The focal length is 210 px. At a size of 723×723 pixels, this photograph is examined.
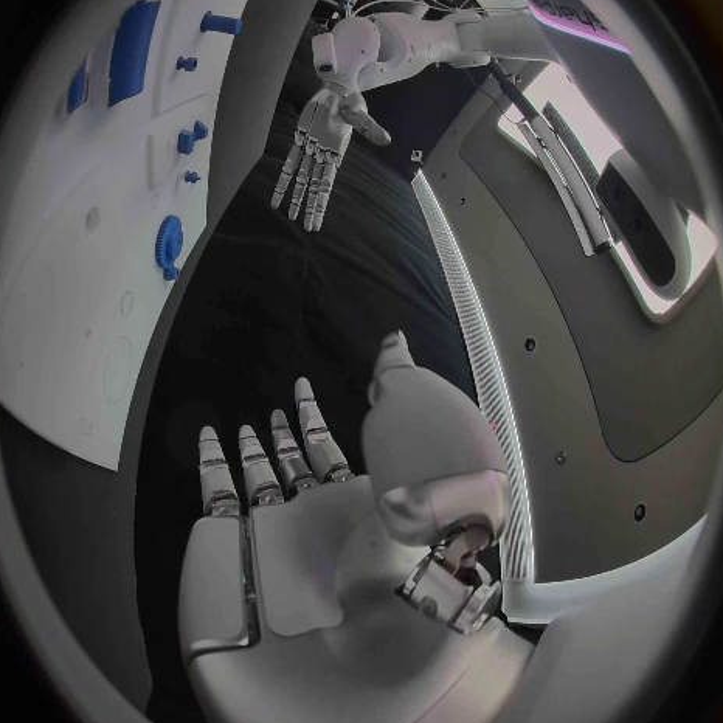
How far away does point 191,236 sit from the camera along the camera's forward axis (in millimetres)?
277

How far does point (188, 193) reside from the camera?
0.679 feet

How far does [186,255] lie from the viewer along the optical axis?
28.6 centimetres

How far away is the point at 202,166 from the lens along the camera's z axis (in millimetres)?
213

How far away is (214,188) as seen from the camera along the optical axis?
0.31 metres

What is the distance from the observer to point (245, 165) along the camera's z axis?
0.46 meters

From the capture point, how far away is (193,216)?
0.25 metres
